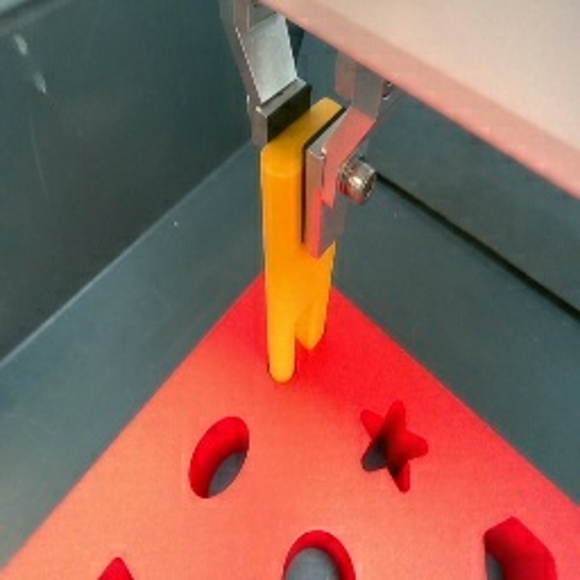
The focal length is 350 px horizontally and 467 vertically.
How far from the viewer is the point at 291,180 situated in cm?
12.1

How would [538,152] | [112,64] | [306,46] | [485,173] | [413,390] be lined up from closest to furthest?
[538,152]
[413,390]
[112,64]
[485,173]
[306,46]

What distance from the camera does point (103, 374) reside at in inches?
10.48

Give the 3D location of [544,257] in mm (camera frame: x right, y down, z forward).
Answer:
(216, -20, 289)

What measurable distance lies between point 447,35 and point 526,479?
18.8 centimetres

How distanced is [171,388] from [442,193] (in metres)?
0.27

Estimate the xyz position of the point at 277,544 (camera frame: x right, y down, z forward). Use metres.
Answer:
(-0.003, 0.092, 0.170)

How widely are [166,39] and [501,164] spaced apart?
296 mm

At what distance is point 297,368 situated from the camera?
21.2 cm

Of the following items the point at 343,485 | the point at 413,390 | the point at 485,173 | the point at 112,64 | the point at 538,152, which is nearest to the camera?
the point at 538,152

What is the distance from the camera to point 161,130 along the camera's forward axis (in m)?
0.32

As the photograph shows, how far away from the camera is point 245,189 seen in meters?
0.36

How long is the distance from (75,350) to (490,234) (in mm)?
355

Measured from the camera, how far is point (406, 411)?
0.652 feet

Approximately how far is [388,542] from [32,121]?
30.3 cm

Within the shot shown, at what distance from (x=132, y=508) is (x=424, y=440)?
0.15 m

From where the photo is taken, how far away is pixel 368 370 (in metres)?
0.21

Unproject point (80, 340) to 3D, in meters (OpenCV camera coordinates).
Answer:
(-0.162, 0.031, 0.280)

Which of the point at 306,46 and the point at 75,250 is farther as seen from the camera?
the point at 306,46

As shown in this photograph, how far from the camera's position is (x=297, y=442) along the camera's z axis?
0.19 metres

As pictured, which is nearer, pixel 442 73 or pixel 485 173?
pixel 442 73

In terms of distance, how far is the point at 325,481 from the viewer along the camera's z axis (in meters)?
0.18

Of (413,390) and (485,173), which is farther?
(485,173)
